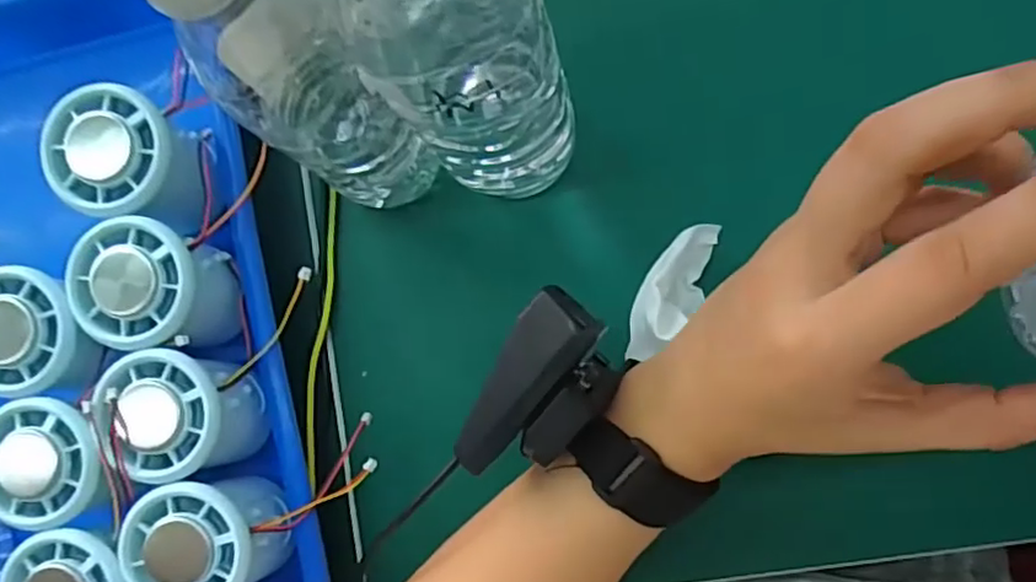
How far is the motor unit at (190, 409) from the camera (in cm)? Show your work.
Endpoints: (91, 412), (265, 412)
True size ≈ 7.7 cm
Size in the image = 265 − 91 = 174 px
Focal length ≈ 710 px
Distance from the camera = focal length × true size / size in the image = 710 × 7.7 / 174 = 31.4 cm
